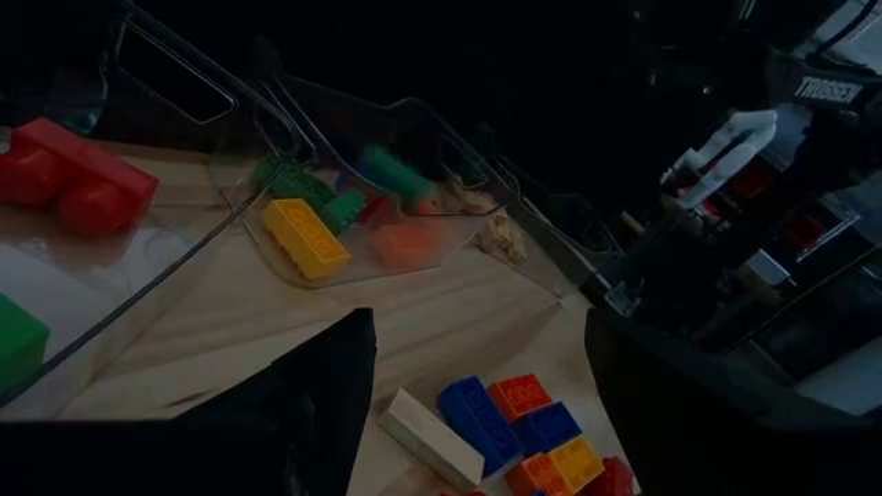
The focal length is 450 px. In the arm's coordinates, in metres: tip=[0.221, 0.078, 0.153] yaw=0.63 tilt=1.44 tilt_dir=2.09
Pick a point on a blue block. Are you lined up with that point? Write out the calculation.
Blue block: pixel (470, 411)
Where the gripper would land if it went straight down: below the image
Error right in the image ≈ 0.129 m
Error up in the image ≈ 0.141 m
Image right, in the arm's axes = (cos(yaw), sin(yaw)) = (cos(0.63), sin(0.63)) = (0.808, 0.589)
Image up, in the arm's axes = (-sin(yaw), cos(yaw)) = (-0.589, 0.808)
Move = error right × image right + error up × image up = 0.129 × (0.808, 0.589) + 0.141 × (-0.589, 0.808) = (0.021, 0.190) m
Target = tip + move = (0.221, 0.078) + (0.021, 0.190) = (0.242, 0.268) m
Distance to move = √(0.021² + 0.190²) = 0.191 m
Lined up (within 0.02 m)? 0.191 ≥ 0.02, so no
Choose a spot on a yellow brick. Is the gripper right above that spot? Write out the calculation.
Yellow brick: pixel (320, 255)
Where the gripper would land if it went straight down: below the image
Error right in the image ≈ -0.019 m
Error up in the image ≈ 0.208 m
Image right, in the arm's axes = (cos(yaw), sin(yaw)) = (cos(0.63), sin(0.63)) = (0.808, 0.589)
Image up, in the arm's axes = (-sin(yaw), cos(yaw)) = (-0.589, 0.808)
Move = error right × image right + error up × image up = -0.019 × (0.808, 0.589) + 0.208 × (-0.589, 0.808) = (-0.138, 0.157) m
Target = tip + move = (0.221, 0.078) + (-0.138, 0.157) = (0.083, 0.235) m
Distance to move = √((-0.138)² + 0.157²) = 0.209 m
Lined up (within 0.02 m)? 0.209 ≥ 0.02, so no
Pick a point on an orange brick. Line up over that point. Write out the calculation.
Orange brick: pixel (518, 394)
Where the gripper would land if it went straight down: below the image
Error right in the image ≈ 0.176 m
Error up in the image ≈ 0.179 m
Image right, in the arm's axes = (cos(yaw), sin(yaw)) = (cos(0.63), sin(0.63)) = (0.808, 0.589)
Image up, in the arm's axes = (-sin(yaw), cos(yaw)) = (-0.589, 0.808)
Move = error right × image right + error up × image up = 0.176 × (0.808, 0.589) + 0.179 × (-0.589, 0.808) = (0.037, 0.248) m
Target = tip + move = (0.221, 0.078) + (0.037, 0.248) = (0.258, 0.326) m
Distance to move = √(0.037² + 0.248²) = 0.251 m
Lined up to begin with (within 0.02 m)? 0.251 ≥ 0.02, so no
